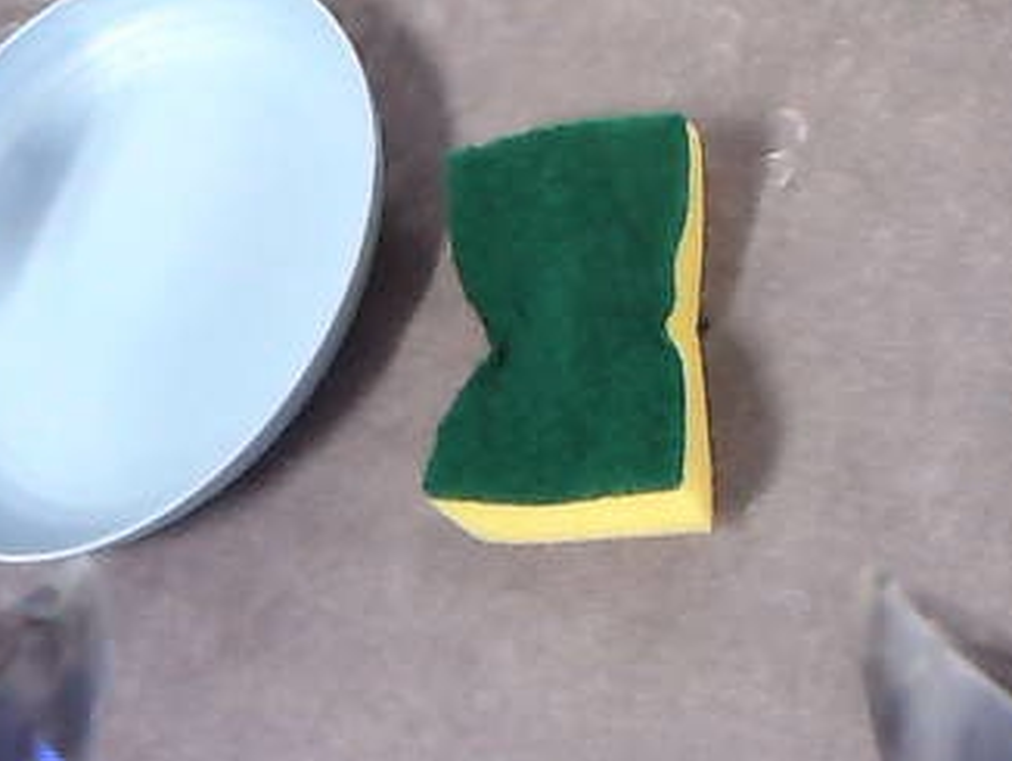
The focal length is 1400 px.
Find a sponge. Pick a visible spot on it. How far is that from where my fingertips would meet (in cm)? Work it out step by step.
Where the fingertips would meet: pixel (486, 607), depth ≈ 13.4 cm
Sponge: pixel (575, 433), depth ≈ 32.4 cm
Forward = object depth - fingertip depth = 32.4 - 13.4 = 19.0 cm
Right of the fingertips ≈ 2.1 cm
Down from the fingertips ≈ -0.4 cm
Total distance = √(forward² + right² + down²) = √(19.0² + 2.1² + (-0.4)²) = 19.1 cm
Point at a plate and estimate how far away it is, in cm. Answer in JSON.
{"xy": [156, 156], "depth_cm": 46.0}
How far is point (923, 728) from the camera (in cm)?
10.7
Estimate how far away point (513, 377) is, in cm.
33.7
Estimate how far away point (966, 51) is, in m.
0.349
